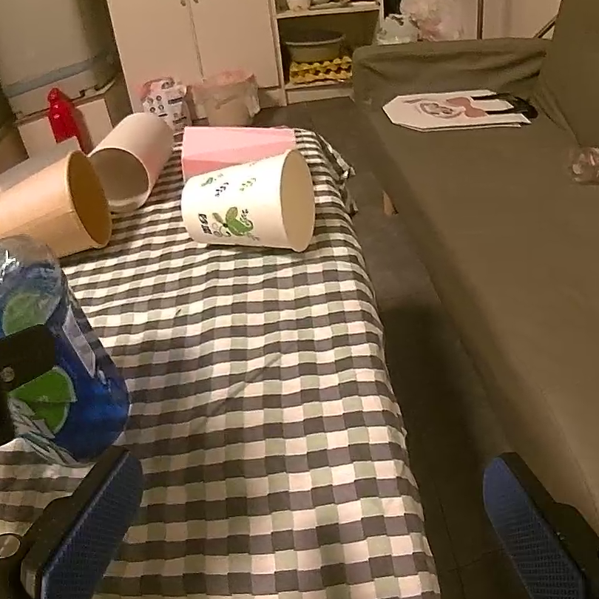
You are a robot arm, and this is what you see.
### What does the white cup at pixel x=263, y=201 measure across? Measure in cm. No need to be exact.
About 6 centimeters.

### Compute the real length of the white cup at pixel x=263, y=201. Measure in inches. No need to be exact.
It measures roughly 4 inches.

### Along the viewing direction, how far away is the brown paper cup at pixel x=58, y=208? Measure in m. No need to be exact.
Around 0.30 meters.

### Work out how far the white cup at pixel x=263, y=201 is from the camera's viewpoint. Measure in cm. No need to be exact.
It's roughly 28 centimeters from the lens.

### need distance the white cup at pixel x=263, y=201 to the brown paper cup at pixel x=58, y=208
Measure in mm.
approx 164 millimeters

